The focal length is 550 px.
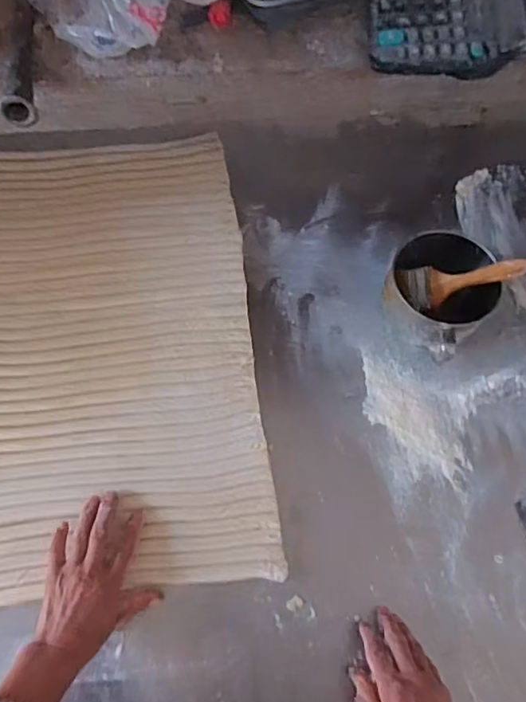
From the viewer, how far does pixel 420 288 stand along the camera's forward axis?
773 millimetres

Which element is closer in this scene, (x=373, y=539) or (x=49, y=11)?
(x=49, y=11)

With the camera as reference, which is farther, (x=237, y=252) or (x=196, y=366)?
(x=237, y=252)

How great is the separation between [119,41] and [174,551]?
54.3 cm

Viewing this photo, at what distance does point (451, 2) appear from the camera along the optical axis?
1.769 ft

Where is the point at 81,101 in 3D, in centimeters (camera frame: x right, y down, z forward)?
(-17.8, -24.4, 53.2)

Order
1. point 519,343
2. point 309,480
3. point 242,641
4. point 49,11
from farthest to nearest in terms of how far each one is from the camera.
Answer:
1. point 519,343
2. point 309,480
3. point 242,641
4. point 49,11

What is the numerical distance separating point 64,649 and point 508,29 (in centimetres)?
73.6

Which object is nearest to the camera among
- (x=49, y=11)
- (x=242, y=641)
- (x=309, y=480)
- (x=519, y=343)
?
(x=49, y=11)

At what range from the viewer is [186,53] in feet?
1.750

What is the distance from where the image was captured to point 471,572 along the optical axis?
0.682 meters

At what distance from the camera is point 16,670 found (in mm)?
522

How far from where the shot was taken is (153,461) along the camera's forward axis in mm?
691

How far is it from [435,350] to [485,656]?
1.221 feet

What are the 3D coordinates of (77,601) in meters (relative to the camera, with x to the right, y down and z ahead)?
(-0.196, 0.266, 0.576)

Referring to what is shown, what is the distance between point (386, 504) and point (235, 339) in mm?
294

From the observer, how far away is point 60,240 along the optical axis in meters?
0.833

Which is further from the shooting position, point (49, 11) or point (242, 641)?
point (242, 641)

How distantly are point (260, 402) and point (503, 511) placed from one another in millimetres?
341

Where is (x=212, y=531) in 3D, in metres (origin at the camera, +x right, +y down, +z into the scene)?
(-0.061, 0.218, 0.662)

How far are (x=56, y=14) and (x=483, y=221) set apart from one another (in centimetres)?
66.5

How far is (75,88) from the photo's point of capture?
0.521 metres

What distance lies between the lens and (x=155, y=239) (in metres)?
0.834
